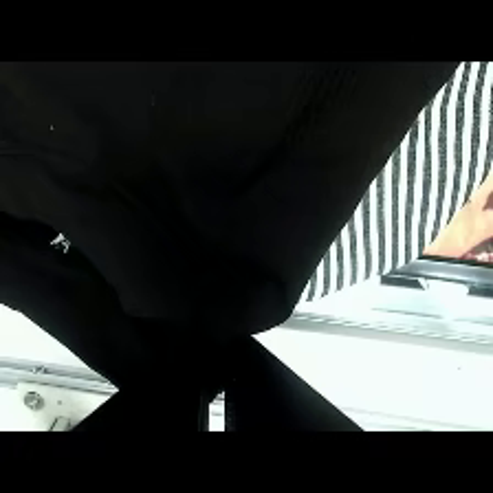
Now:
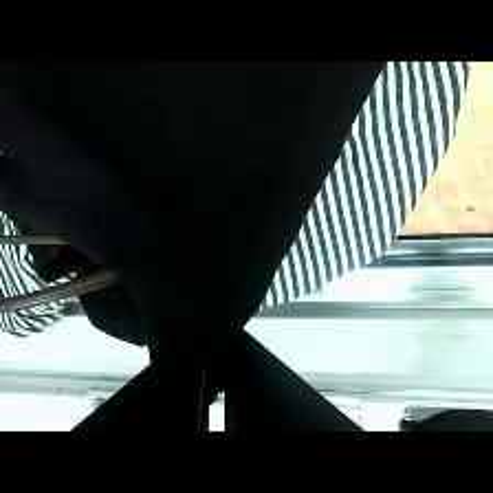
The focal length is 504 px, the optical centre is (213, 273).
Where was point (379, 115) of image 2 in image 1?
[451, 111]
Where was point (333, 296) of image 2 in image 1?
[338, 308]
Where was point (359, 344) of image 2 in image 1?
[353, 363]
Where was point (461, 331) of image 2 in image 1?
[466, 363]
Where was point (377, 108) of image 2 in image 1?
[451, 102]
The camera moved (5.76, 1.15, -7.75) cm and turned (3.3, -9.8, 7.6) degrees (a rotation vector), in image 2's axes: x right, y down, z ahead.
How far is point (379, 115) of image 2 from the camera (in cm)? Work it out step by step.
In image 1: (451, 111)
Lens distortion: small
Corrected for the turn = (451, 111) rotated by (-3.3, 9.8, -7.6) degrees = (536, 90)
Disparity in x = 536 - 379 = 157 px
Pixels from centre = 536 - 213 = 323 px
Depth = (focal length · move right - pixels from centre · move ahead) / disparity = (504 · 5.76 - 323 · (-7.75)) / 157 = (2903.04 - (-2503.25)) / 157 = 5406.29 / 157 = 34.4 cm
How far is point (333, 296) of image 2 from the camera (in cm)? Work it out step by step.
In image 1: (338, 308)
Lens distortion: small
Corrected for the turn = (338, 308) rotated by (-3.3, 9.8, -7.6) degrees = (441, 316)
Disparity in x = 441 - 333 = 108 px
Pixels from centre = 441 - 213 = 228 px
Depth = (focal length · move right - pixels from centre · move ahead) / disparity = (504 · 5.76 - 228 · (-7.75)) / 108 = (2903.04 - (-1767)) / 108 = 4670.04 / 108 = 43.2 cm
